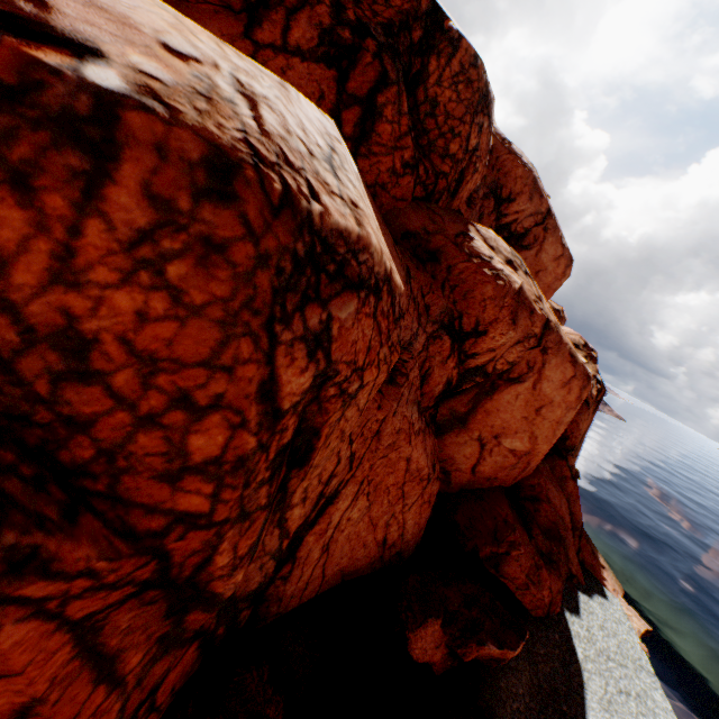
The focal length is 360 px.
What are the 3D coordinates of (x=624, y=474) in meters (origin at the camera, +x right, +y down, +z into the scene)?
(46.20, 20.11, 62.78)

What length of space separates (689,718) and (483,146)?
3243cm

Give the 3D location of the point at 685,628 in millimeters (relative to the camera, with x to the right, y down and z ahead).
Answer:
(25135, 20722, 27688)

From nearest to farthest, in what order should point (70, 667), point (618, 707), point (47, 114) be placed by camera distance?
point (47, 114) < point (70, 667) < point (618, 707)

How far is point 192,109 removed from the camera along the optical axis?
4.06 m

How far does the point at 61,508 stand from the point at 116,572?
41.0 inches

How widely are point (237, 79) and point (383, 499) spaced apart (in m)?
12.1

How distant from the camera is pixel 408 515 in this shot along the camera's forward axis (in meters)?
14.3

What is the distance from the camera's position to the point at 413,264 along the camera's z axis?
14008 mm

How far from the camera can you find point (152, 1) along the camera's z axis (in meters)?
5.12

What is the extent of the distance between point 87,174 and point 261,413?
3.24 m

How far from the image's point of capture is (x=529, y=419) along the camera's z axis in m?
20.4

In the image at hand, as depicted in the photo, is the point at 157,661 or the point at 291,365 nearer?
the point at 291,365

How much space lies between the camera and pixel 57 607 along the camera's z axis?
163 inches

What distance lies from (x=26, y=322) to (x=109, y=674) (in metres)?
5.28

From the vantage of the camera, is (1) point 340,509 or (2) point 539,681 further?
(2) point 539,681

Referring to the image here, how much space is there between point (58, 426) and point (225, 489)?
6.77 feet

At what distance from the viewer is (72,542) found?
3996mm

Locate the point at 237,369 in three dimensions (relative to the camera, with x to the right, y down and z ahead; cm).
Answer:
(-155, 12, 456)

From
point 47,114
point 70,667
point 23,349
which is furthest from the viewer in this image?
point 70,667

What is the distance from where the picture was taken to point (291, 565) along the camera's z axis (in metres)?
10.6

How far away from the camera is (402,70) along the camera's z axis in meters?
12.5

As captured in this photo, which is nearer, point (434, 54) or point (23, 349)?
point (23, 349)
